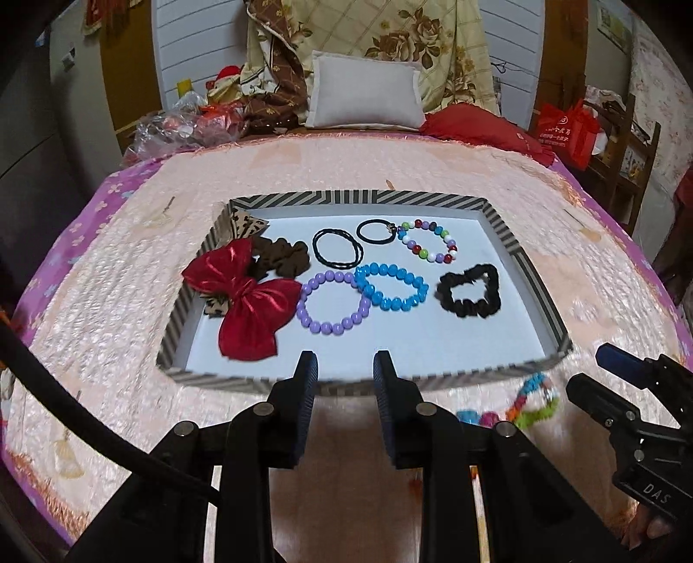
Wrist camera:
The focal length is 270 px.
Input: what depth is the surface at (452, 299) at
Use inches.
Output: 8.9 inches.
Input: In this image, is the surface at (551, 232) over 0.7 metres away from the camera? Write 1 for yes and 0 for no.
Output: 0
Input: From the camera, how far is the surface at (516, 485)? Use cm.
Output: 4.1 centimetres.
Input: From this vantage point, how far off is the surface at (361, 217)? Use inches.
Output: 12.5 inches.
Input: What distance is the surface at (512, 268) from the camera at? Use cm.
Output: 25.1 centimetres.
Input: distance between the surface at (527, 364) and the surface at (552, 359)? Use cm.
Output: 3.3 centimetres.
